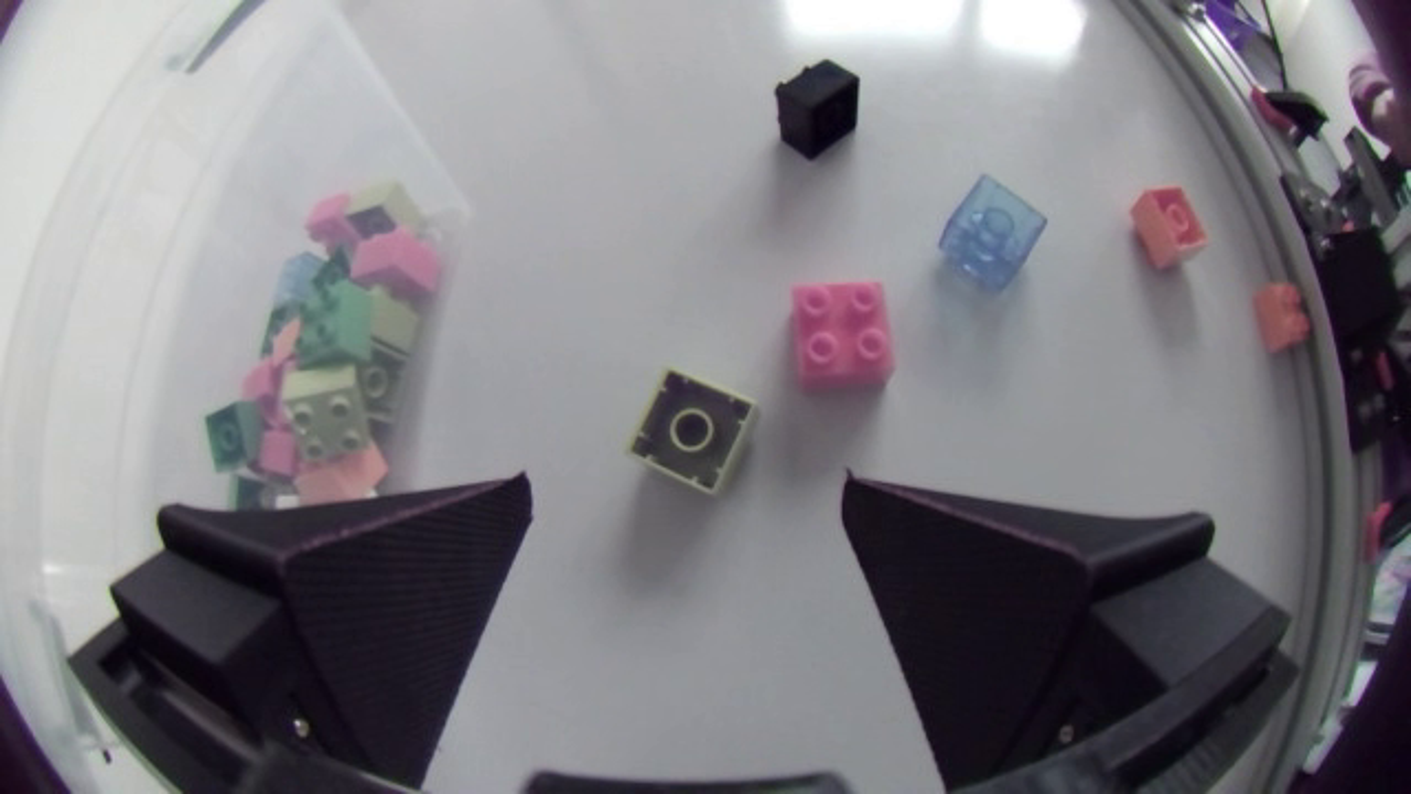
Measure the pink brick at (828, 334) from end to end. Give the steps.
Real span: about 3.1 cm
Edges: (793, 337), (888, 331)
Span in the image = sqrt((888 - 793)^2 + (337 - 331)^2) = 95 px
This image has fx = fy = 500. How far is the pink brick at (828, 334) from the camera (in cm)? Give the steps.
Depth = focal length * real span / span in the image = 500 * 3.1 / 95 = 16.3 cm
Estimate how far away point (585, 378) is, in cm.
19.0
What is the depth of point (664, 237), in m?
0.20
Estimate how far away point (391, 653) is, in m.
0.06
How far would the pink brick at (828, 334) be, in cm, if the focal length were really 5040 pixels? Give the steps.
Depth = focal length * real span / span in the image = 5040 * 3.1 / 95 = 164.5 cm
